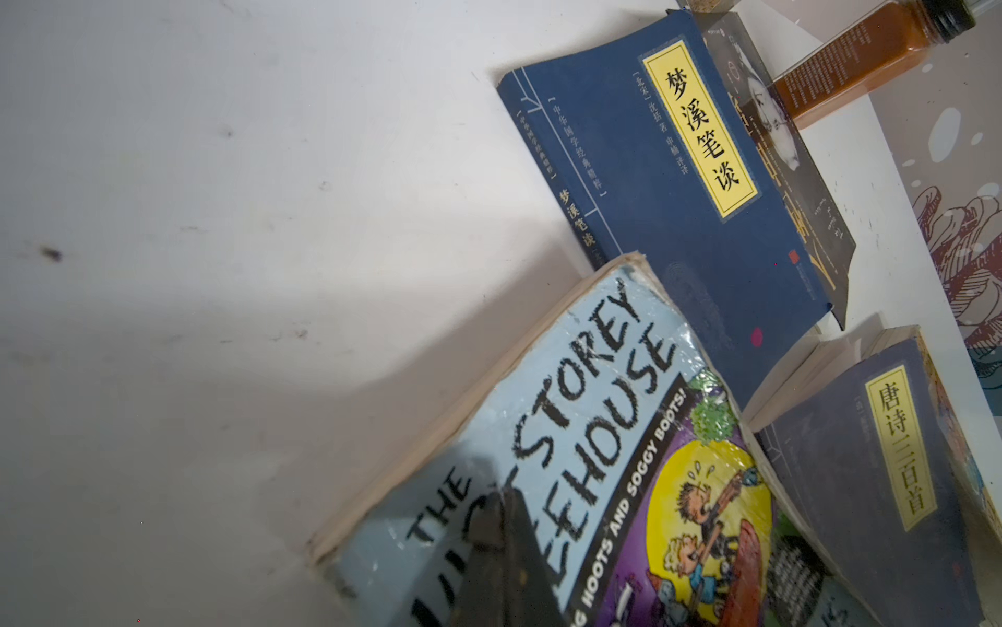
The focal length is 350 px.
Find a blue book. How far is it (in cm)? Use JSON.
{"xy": [628, 120], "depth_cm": 17.8}
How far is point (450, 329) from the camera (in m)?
0.120
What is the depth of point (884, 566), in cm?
20.7
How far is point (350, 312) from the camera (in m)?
0.106
